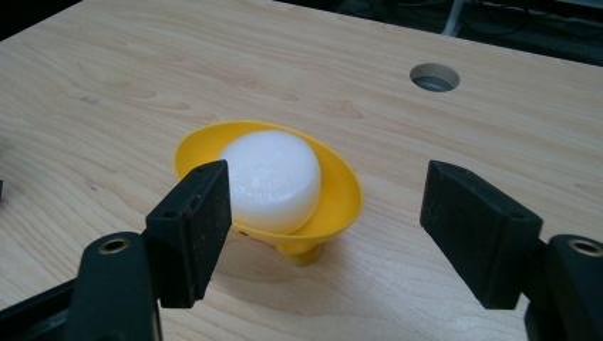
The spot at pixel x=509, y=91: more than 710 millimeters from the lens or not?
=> no
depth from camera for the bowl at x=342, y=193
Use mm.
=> 190
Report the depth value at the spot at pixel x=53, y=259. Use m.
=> 0.222
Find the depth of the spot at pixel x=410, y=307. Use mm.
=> 188
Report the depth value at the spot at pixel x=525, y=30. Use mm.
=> 1618
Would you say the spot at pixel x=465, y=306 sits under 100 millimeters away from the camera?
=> no
